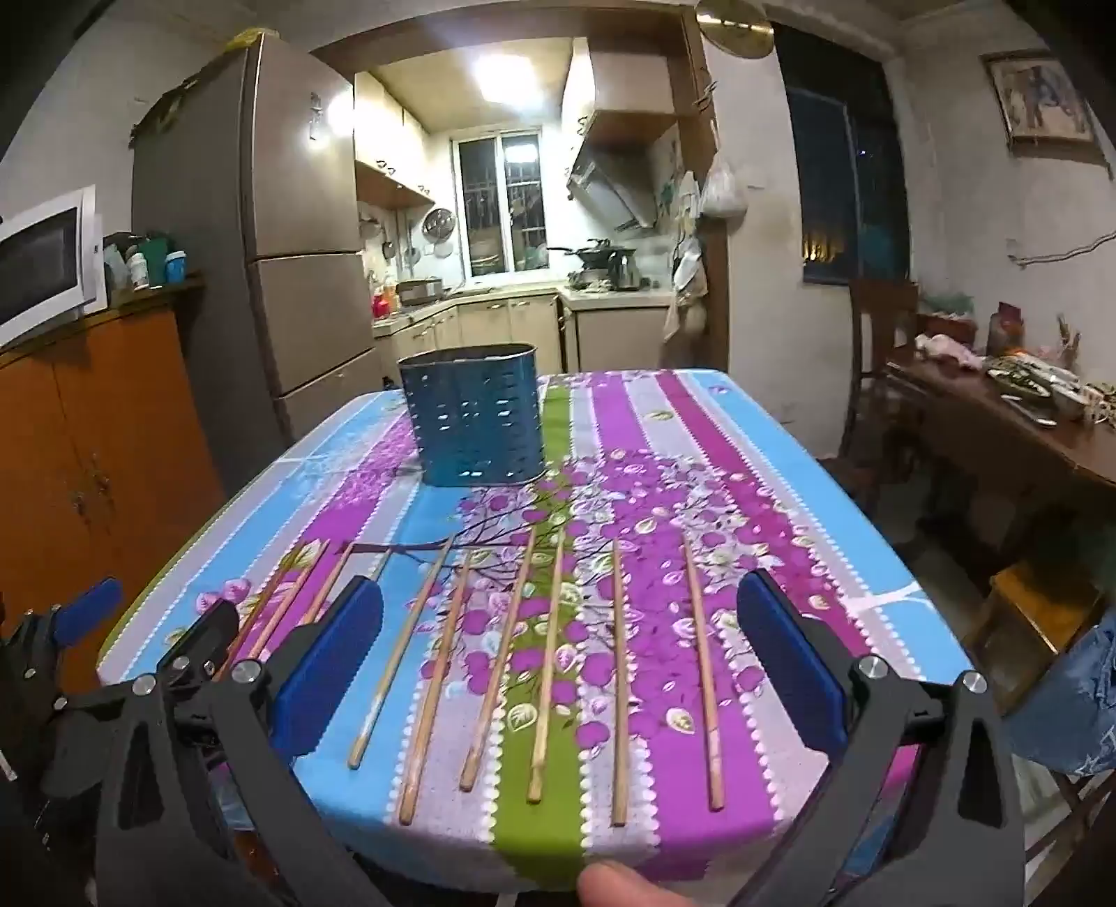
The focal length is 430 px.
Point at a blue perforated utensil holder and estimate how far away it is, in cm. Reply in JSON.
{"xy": [471, 398], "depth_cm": 42.1}
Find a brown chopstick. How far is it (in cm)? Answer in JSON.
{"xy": [471, 767], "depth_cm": 18.6}
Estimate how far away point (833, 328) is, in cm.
153.2
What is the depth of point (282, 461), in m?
0.580
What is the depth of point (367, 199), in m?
2.354
